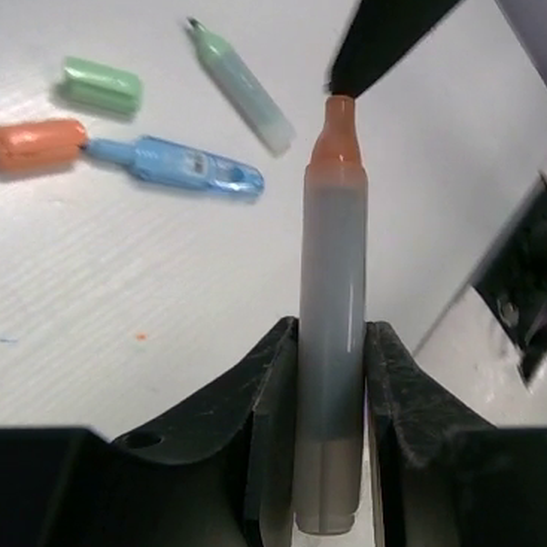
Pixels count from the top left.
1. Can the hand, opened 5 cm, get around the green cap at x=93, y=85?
yes
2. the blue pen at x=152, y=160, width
2.5 cm
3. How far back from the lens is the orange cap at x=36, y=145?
29.4 cm
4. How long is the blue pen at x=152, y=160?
10.8 cm
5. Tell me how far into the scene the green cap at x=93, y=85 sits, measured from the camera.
32.7 cm
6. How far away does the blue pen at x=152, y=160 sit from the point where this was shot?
33.6 cm
